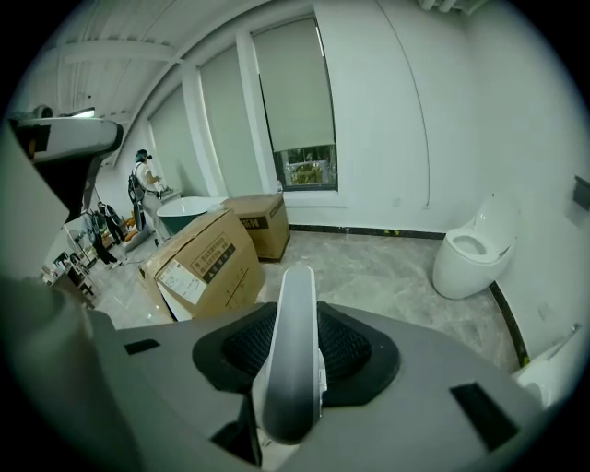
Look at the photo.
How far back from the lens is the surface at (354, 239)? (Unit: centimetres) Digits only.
142.9
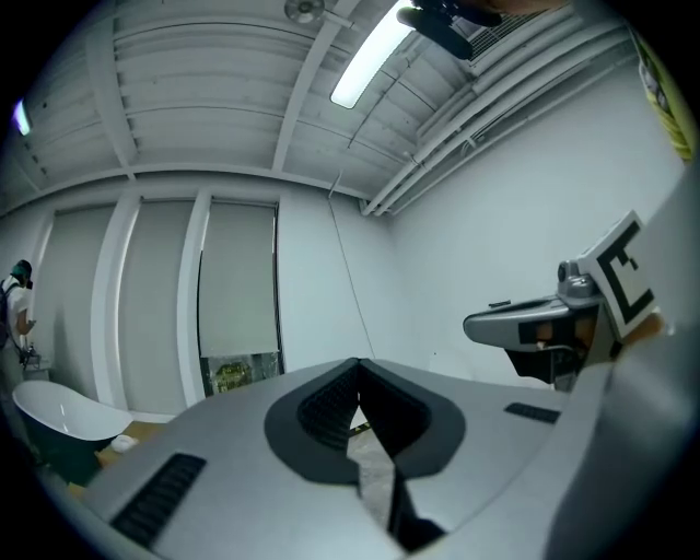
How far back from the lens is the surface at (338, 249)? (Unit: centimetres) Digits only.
177.5
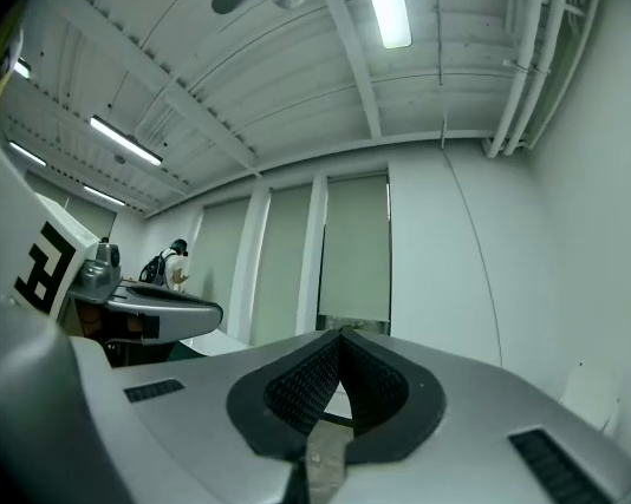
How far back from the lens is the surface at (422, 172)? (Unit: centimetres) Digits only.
143.4
